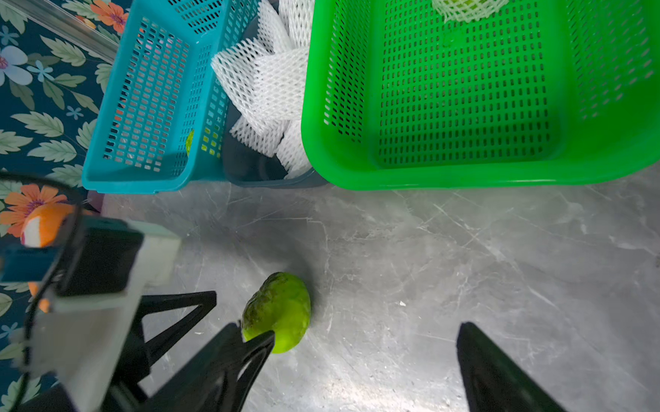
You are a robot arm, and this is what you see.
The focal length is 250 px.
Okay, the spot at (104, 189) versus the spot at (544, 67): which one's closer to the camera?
The spot at (544, 67)

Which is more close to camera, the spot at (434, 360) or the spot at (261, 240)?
The spot at (434, 360)

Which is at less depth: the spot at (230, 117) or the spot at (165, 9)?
The spot at (230, 117)

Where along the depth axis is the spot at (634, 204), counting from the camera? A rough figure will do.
195 mm

